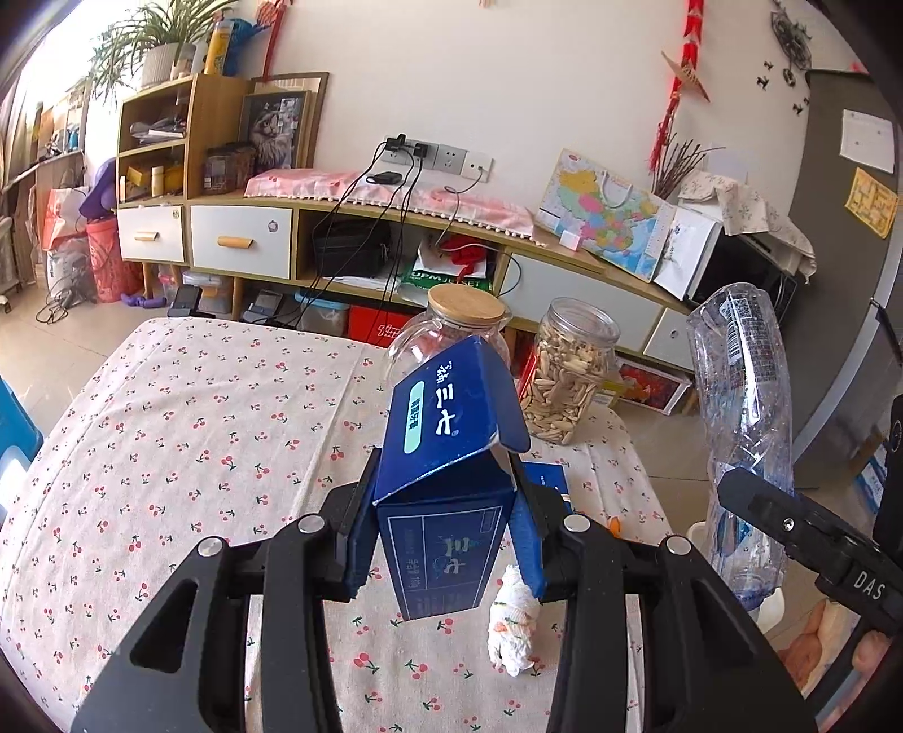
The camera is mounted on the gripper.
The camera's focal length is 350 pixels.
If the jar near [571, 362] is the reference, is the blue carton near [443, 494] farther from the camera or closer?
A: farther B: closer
B
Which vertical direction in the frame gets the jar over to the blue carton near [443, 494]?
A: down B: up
A
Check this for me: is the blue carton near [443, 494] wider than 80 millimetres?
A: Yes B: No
B
